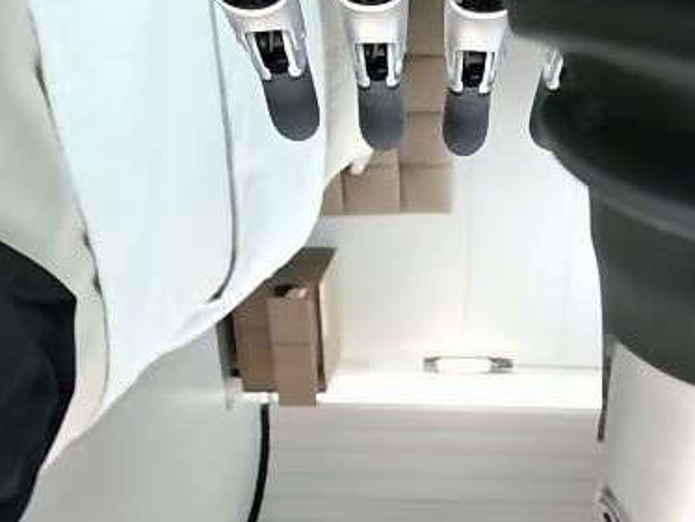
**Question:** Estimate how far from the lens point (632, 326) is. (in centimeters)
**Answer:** 5.9 cm

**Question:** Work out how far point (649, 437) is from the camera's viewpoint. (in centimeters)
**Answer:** 6.1 cm

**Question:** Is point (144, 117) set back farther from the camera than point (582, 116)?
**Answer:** yes

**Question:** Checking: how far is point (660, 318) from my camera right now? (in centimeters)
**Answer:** 5.6 cm

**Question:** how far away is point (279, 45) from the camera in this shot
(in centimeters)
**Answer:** 14.4 cm

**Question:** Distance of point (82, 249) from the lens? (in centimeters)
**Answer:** 57.7 cm

